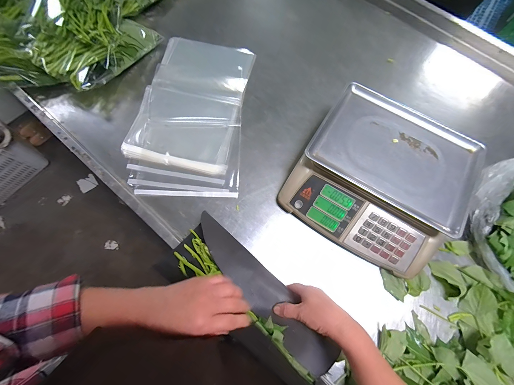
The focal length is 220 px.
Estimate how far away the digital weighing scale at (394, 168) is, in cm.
52.0
